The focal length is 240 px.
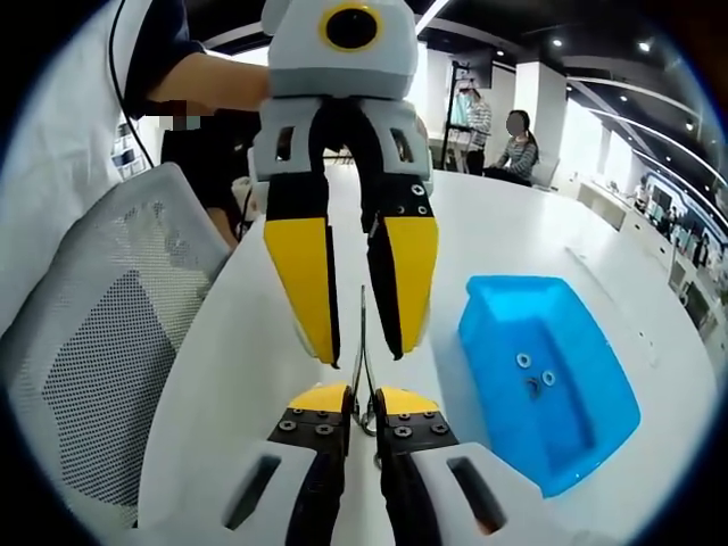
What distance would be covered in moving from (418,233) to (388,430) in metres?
0.071

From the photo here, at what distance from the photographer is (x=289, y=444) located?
0.061m

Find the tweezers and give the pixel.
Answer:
(364,331)

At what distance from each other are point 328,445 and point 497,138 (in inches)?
178.72

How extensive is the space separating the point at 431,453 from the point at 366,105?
15.0cm

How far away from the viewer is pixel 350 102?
10.0 cm

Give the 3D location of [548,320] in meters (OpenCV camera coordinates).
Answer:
(0.189, 0.042, 0.195)

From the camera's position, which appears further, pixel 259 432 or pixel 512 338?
pixel 512 338

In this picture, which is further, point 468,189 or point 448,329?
point 468,189

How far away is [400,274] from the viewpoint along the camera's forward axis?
0.264ft

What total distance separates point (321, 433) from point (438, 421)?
4.3cm

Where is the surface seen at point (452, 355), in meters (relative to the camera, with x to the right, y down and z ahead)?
(0.071, 0.063, 0.183)

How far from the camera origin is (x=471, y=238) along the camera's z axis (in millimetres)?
342

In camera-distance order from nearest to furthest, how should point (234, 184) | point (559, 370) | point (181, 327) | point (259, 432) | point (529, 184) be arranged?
point (259, 432) < point (559, 370) < point (181, 327) < point (234, 184) < point (529, 184)

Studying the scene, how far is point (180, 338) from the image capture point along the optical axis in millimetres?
192

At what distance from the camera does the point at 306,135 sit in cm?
8.7

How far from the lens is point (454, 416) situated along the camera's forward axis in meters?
0.141

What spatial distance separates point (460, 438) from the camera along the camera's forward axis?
0.418 ft
